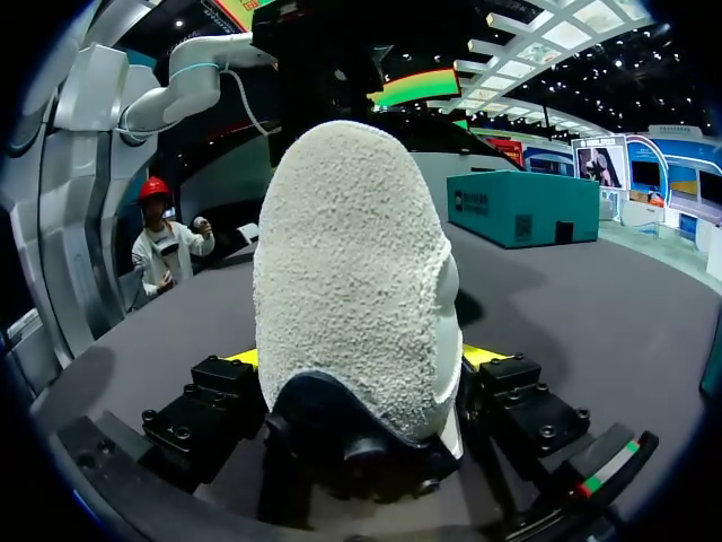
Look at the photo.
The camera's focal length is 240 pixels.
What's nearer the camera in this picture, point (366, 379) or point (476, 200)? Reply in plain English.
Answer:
Point (366, 379) is closer.
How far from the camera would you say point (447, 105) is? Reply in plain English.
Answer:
About 5.43 m.
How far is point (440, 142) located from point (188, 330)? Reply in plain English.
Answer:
Best guess: 2.75 m.
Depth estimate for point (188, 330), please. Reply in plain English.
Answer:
Looks like 0.20 m.
